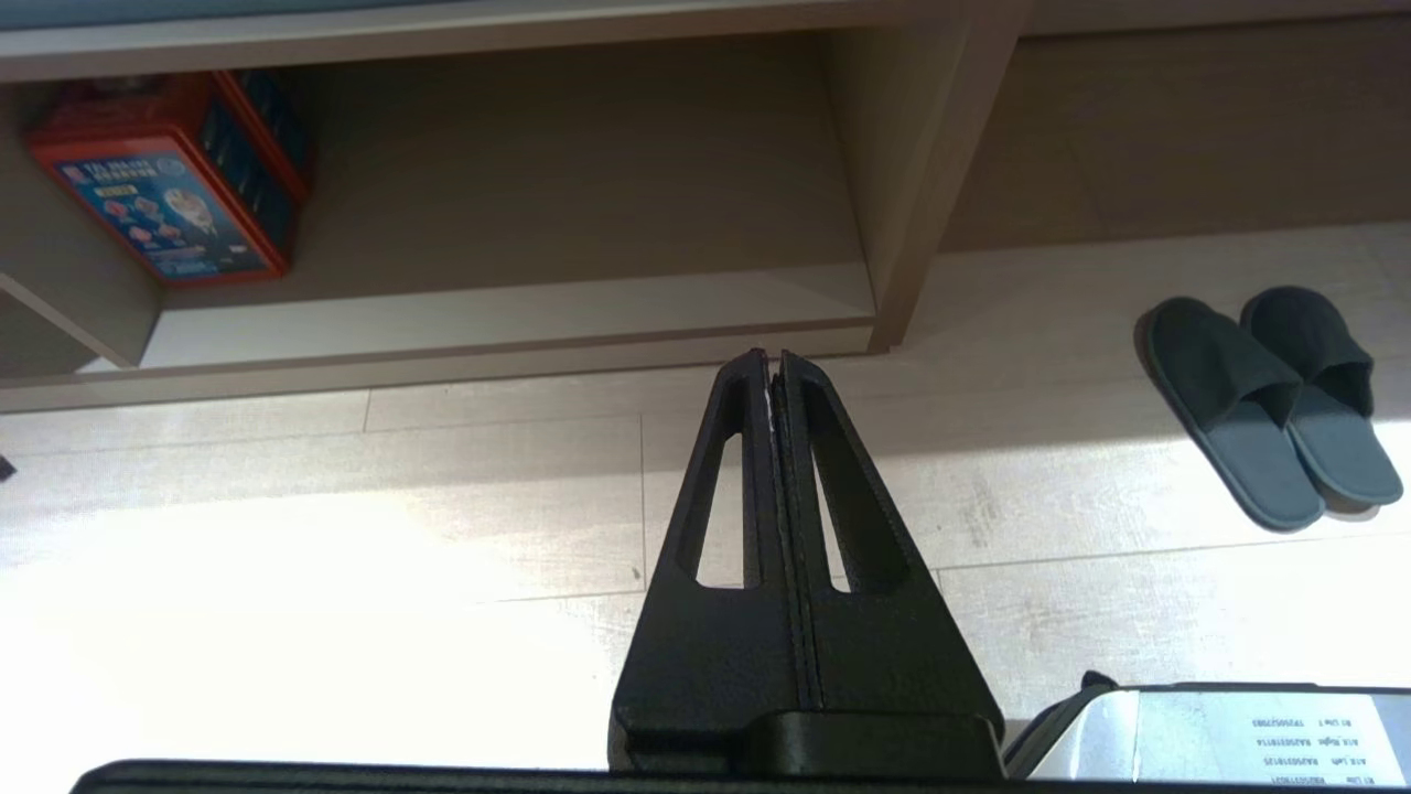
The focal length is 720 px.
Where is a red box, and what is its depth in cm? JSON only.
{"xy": [144, 147], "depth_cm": 63.9}
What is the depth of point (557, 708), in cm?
65.1
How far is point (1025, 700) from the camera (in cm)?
64.6
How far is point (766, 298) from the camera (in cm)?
77.1
